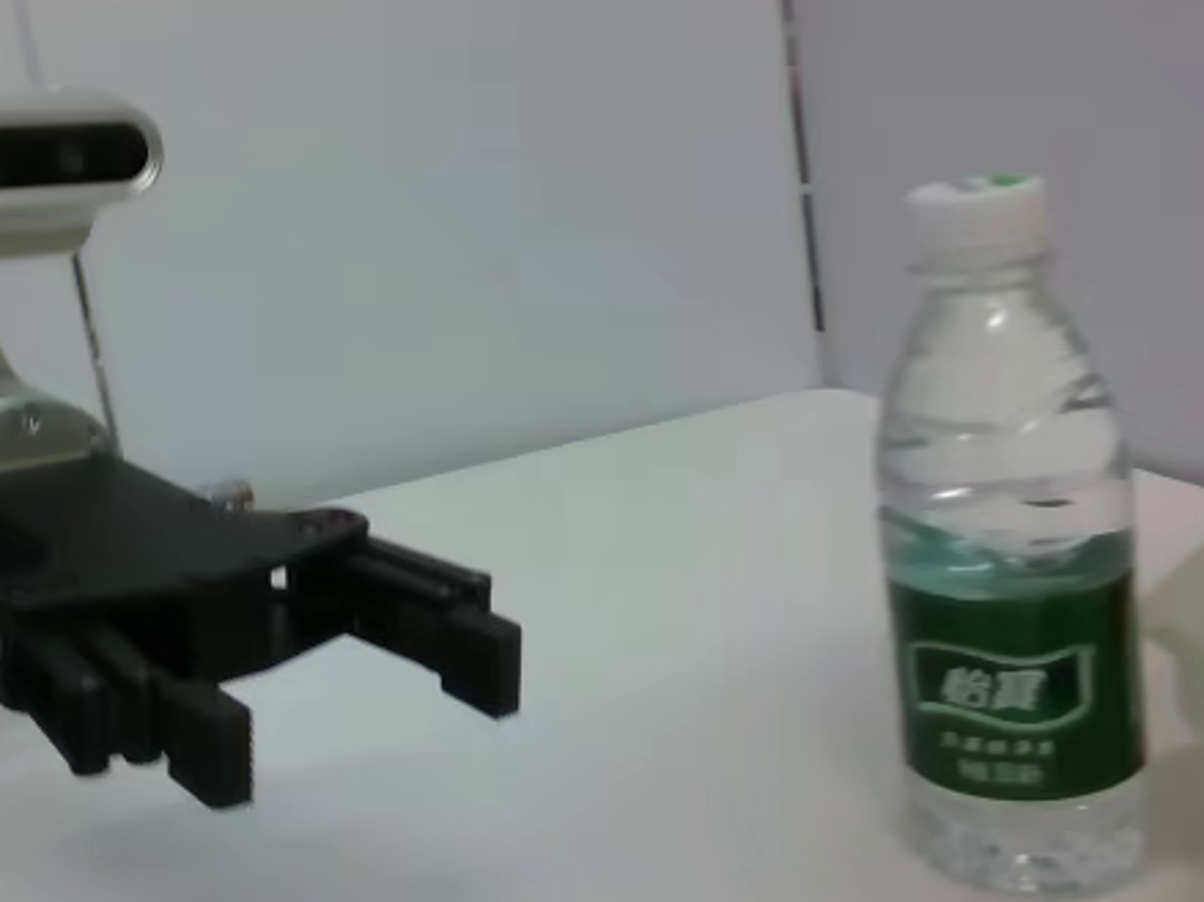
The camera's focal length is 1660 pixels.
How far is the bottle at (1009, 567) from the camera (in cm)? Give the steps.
Real size ≈ 18.1 cm
Endpoints: (989, 179), (1026, 891)
Size in the image = √((1026 - 989)² + (891 - 179)²) = 713 px
Distance from the camera = focal length · real size / size in the image = 1660 · 18.1 / 713 = 42.1 cm
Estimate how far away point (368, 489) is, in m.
0.912
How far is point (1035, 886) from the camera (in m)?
0.426
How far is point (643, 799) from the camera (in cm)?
51.3
